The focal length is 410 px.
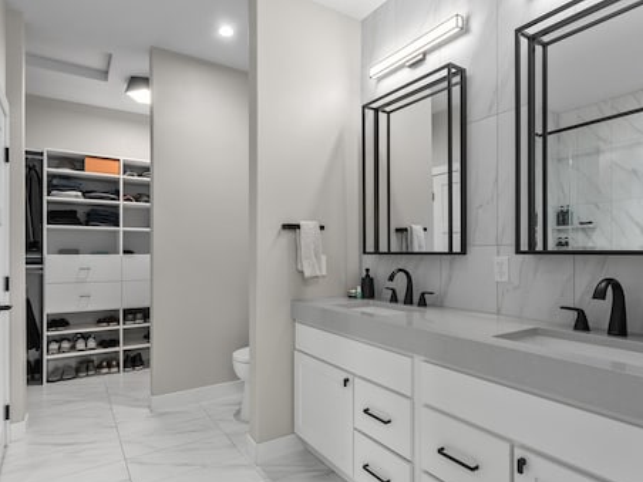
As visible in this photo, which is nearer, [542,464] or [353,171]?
[542,464]

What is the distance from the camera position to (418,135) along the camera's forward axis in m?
2.45

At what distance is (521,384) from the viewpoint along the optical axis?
124cm

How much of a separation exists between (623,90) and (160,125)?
280 cm

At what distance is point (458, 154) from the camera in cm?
220

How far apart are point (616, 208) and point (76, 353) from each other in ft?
13.8

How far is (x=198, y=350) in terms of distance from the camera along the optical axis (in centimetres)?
323

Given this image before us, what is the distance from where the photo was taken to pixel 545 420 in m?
1.18

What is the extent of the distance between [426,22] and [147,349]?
395cm

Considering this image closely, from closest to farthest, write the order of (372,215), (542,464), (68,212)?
(542,464), (372,215), (68,212)

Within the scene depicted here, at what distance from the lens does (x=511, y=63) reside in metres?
1.99

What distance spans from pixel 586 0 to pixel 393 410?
5.91 feet

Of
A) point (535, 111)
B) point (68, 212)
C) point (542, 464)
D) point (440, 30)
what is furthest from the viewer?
point (68, 212)

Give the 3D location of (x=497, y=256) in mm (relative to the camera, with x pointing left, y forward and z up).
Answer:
(-823, 2016, -78)

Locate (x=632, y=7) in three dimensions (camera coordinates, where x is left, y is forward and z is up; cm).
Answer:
(-110, 160, 83)

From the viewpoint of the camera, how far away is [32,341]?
144 inches

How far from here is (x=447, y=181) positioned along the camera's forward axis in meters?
2.25

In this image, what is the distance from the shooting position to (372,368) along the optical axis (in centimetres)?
182

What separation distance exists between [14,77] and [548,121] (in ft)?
10.2

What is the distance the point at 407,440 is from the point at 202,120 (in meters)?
2.80

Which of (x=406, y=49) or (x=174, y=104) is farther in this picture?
(x=174, y=104)

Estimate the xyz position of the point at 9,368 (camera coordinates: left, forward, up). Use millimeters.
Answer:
(2002, 2448, -819)

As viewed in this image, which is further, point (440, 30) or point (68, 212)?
point (68, 212)
